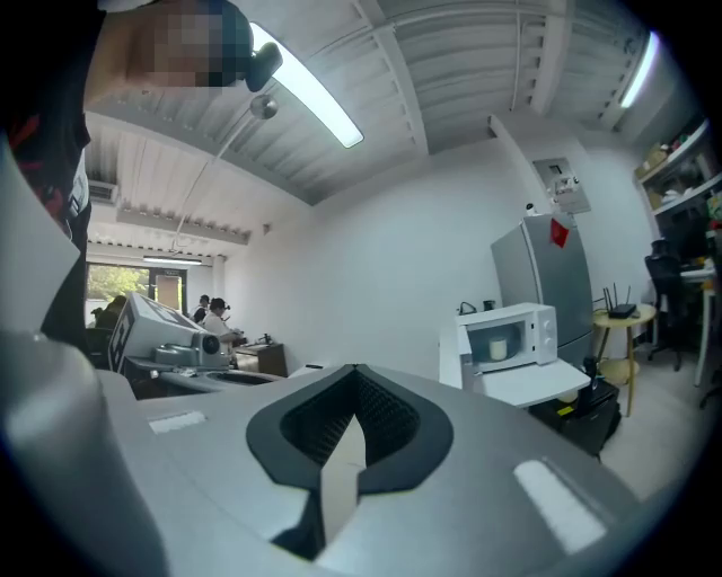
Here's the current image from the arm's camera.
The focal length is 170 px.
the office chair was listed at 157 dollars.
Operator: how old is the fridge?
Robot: can't tell from the photo
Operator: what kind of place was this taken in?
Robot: it's an indoor room like a workshop or lab, with white walls and a ribbed ceiling.
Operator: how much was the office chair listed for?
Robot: 157 dollars
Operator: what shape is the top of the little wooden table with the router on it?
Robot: the top of the little table is round.
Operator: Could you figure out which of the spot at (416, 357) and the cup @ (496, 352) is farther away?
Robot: the spot at (416, 357)
